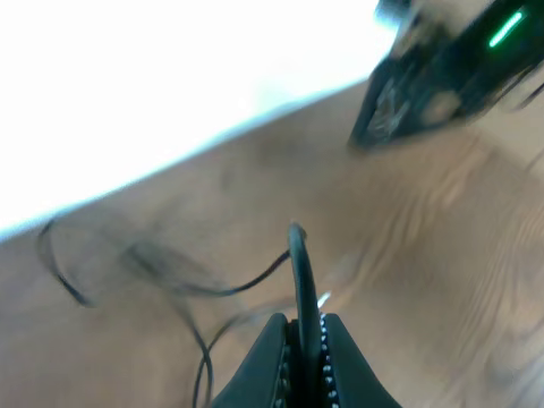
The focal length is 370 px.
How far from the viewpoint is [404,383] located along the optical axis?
1.420 feet

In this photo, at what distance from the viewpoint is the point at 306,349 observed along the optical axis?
0.262 ft

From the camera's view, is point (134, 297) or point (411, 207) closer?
point (134, 297)

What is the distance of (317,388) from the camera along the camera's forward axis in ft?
0.24

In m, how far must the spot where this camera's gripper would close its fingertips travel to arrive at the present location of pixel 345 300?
0.42

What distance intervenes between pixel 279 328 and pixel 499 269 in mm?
604

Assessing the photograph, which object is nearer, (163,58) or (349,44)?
(163,58)

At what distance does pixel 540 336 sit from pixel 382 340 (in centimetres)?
24.8

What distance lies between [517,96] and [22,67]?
80.7 cm

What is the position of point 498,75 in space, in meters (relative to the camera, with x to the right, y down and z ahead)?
(0.161, -0.092, 0.248)

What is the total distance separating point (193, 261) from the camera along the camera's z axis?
49.7 centimetres

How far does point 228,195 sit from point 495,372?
1.461 feet

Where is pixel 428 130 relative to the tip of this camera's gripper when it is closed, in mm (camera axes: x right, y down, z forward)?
(104, -86, 159)

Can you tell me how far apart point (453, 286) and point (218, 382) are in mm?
359

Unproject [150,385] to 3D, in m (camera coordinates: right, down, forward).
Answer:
(-0.128, 0.192, 0.399)

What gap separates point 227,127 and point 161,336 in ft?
1.20

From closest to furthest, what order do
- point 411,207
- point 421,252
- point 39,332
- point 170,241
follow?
point 39,332 → point 170,241 → point 421,252 → point 411,207

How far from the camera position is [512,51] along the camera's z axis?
23.6cm

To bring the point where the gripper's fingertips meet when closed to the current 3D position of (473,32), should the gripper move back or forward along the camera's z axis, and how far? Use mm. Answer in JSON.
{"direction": "forward", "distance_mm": 154}

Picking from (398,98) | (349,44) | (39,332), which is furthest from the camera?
(349,44)

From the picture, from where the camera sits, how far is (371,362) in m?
0.44

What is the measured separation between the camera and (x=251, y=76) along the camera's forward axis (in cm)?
61.1

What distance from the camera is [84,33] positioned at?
39.7cm

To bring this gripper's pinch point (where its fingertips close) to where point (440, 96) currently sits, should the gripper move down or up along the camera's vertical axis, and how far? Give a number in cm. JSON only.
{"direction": "up", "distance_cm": 10.8}

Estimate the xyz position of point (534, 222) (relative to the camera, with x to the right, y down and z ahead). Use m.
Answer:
(0.486, 0.035, 0.637)

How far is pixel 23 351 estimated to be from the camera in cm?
40.6
